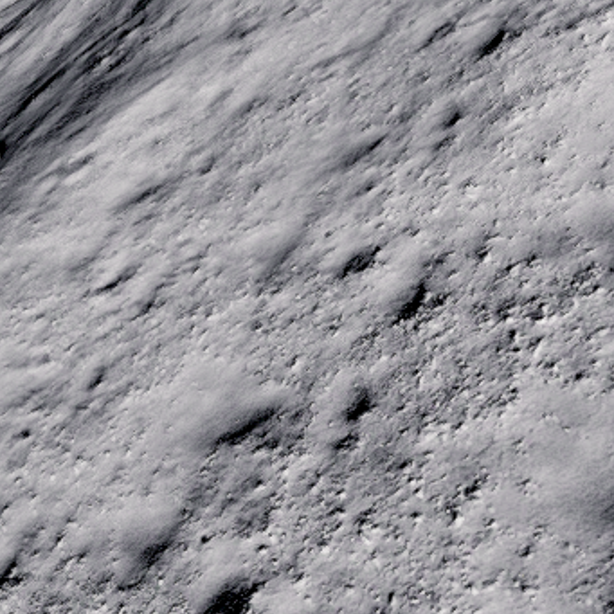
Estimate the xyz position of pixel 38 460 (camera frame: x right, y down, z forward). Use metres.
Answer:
(-3.70, 2.12, 7.52)

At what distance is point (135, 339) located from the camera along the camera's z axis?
8215mm

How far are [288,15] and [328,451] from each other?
9467 millimetres

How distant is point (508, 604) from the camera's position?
4.17m

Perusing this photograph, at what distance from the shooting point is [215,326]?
7635mm

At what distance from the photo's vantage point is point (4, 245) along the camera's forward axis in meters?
11.7

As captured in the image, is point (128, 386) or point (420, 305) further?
point (128, 386)

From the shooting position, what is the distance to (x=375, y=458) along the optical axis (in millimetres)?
5438

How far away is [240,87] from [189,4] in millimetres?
5009

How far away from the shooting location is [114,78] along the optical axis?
14.9 meters

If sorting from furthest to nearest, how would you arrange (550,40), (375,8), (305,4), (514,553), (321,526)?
(305,4)
(375,8)
(550,40)
(321,526)
(514,553)

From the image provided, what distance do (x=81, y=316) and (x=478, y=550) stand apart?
7095 millimetres

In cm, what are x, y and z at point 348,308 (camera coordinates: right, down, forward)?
(47, 7, 682)

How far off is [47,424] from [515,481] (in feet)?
20.7

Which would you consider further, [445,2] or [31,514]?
[445,2]

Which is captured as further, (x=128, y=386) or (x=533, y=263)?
(x=128, y=386)

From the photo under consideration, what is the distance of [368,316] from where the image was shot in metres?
6.62

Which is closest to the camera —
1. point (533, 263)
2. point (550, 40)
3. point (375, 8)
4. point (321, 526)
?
point (321, 526)

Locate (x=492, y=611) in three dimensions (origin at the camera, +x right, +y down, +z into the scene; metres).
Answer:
(1.44, 2.36, 4.17)

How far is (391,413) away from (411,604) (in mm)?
1853

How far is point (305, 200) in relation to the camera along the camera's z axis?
8430 millimetres

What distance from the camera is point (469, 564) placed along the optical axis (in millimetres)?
4473

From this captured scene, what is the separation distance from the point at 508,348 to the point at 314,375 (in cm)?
204
